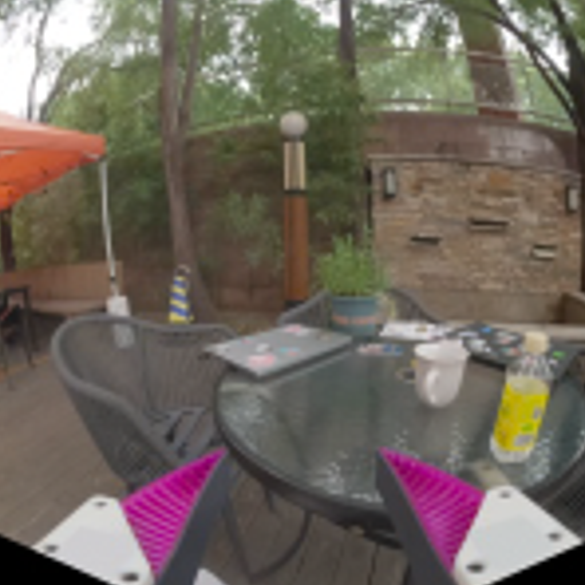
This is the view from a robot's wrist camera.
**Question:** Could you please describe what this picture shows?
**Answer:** A gripper with pink-lined fingers faces a round glass patio table holding a mug, a bottle with a yellow label, a potted plant and some flat sticker-covered items, with dark chairs, trees and a stone wall around it.

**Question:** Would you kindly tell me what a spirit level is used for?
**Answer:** A spirit level is used to check whether a surface is truly horizontal or vertical.

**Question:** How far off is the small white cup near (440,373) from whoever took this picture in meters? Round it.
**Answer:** 0.5

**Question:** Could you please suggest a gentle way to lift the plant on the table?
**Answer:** Hold the pot, not the leaves.

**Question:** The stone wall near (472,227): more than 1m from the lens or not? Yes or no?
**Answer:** yes

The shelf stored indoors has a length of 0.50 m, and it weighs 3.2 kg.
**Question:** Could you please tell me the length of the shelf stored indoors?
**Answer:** The shelf is 0.50 m long.

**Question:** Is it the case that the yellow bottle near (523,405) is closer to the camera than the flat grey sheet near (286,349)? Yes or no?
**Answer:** yes

